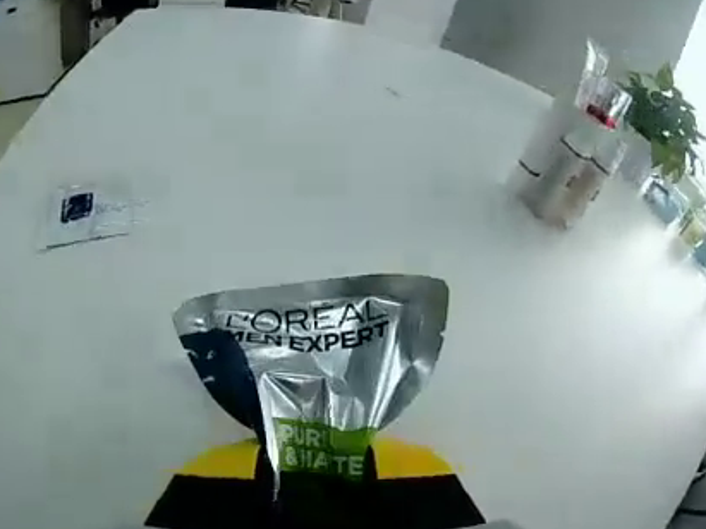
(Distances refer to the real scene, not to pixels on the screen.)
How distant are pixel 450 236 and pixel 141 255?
210 millimetres

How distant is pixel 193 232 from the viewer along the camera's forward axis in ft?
0.638

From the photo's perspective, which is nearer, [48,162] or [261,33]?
[48,162]

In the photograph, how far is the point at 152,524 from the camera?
0.055 metres

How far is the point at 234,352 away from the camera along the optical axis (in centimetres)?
10.8

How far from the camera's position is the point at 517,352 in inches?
8.19

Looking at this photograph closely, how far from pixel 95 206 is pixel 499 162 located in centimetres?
41.8

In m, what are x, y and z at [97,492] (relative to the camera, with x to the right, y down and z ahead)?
(-0.095, 0.088, 0.092)

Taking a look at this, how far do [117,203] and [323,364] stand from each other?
0.579 ft

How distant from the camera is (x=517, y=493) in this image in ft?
0.473

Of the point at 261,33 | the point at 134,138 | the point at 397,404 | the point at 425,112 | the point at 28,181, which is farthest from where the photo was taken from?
the point at 261,33

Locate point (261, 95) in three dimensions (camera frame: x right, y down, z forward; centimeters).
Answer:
(-9.3, -18.1, 34.8)

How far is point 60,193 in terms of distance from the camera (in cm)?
18.2

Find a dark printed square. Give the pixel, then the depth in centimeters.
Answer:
(88, 212), 17.9 centimeters

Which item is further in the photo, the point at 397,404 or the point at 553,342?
the point at 553,342

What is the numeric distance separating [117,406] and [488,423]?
17.8 centimetres

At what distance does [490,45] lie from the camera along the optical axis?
2.655 meters

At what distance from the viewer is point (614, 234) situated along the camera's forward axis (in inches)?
16.40
